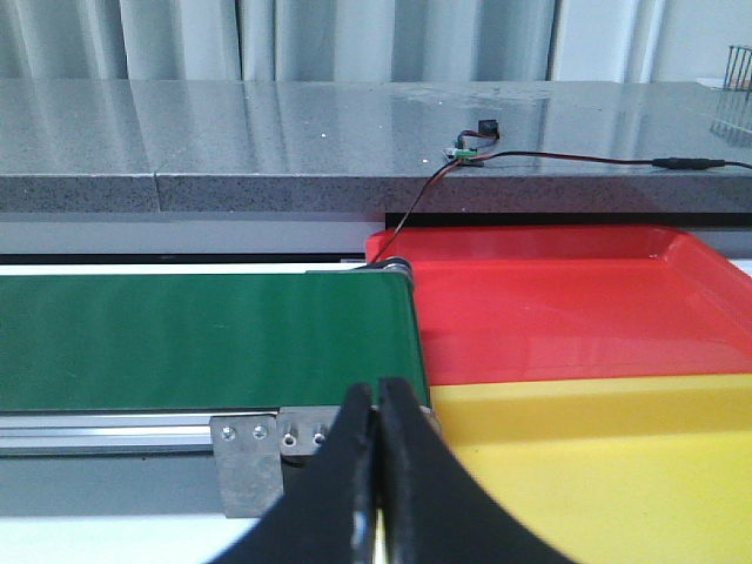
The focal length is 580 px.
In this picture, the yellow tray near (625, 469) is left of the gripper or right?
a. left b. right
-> b.
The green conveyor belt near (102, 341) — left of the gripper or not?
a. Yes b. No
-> a.
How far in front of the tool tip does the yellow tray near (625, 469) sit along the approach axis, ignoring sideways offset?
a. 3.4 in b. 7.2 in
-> b.
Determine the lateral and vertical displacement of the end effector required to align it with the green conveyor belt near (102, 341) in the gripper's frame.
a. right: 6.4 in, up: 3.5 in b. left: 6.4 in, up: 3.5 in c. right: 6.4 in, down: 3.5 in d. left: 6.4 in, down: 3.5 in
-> d.
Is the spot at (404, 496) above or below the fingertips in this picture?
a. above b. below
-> b.
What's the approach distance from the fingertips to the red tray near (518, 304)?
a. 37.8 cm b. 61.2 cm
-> a.
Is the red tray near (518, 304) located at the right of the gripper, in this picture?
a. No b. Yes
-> b.
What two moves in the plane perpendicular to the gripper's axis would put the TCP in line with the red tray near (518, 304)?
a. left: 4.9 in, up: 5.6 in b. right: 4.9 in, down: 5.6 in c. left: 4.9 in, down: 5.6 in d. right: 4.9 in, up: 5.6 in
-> b.
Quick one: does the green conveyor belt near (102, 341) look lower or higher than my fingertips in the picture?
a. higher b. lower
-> a.
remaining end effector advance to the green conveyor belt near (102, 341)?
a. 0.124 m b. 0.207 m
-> b.
